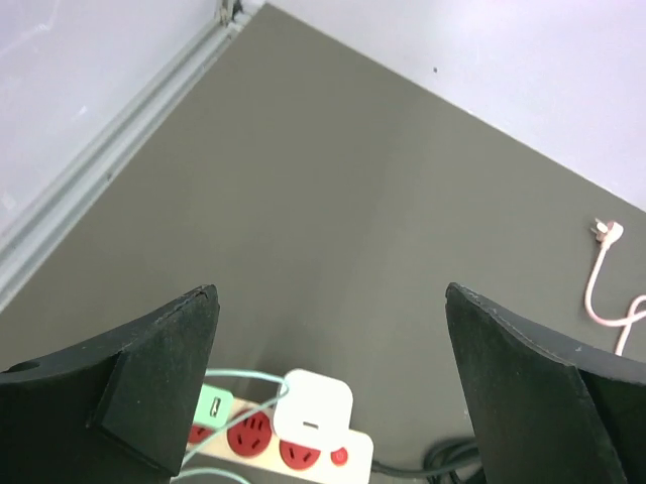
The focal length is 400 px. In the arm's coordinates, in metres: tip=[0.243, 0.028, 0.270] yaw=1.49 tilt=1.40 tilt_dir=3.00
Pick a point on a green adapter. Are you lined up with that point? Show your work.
Green adapter: at (212, 408)
Spot straight below the gripper: (239, 392)
Error right in the picture ≈ -0.027 m
Error up in the picture ≈ -0.022 m
Picture right, in the arm's axes = (cos(yaw), sin(yaw)) = (cos(1.49), sin(1.49)) = (0.081, 0.997)
Picture up, in the arm's axes = (-sin(yaw), cos(yaw)) = (-0.997, 0.081)
Move = error right × picture right + error up × picture up = -0.027 × (0.081, 0.997) + (-0.022) × (-0.997, 0.081) = (0.020, -0.029) m
Target = tip + move = (0.243, 0.028) + (0.020, -0.029) = (0.263, -0.001) m
Distance to move = √(0.020² + (-0.029)²) = 0.035 m
Lined up (within 0.02 m)? 0.035 ≥ 0.02, so no
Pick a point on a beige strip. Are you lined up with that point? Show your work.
Beige strip: at (355, 450)
Spot straight below the gripper: (239, 392)
Error right in the picture ≈ 0.101 m
Error up in the picture ≈ -0.045 m
Picture right, in the arm's axes = (cos(yaw), sin(yaw)) = (cos(1.49), sin(1.49)) = (0.081, 0.997)
Picture up, in the arm's axes = (-sin(yaw), cos(yaw)) = (-0.997, 0.081)
Move = error right × picture right + error up × picture up = 0.101 × (0.081, 0.997) + (-0.045) × (-0.997, 0.081) = (0.053, 0.097) m
Target = tip + move = (0.243, 0.028) + (0.053, 0.097) = (0.296, 0.125) m
Distance to move = √(0.053² + 0.097²) = 0.111 m
Lined up (within 0.02 m)? 0.111 ≥ 0.02, so no
